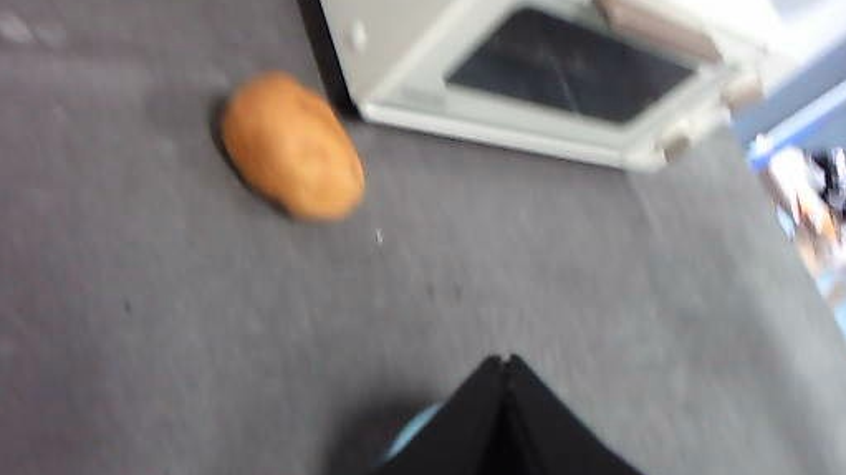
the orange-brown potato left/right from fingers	left: 4.8 in
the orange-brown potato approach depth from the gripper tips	12.1 in
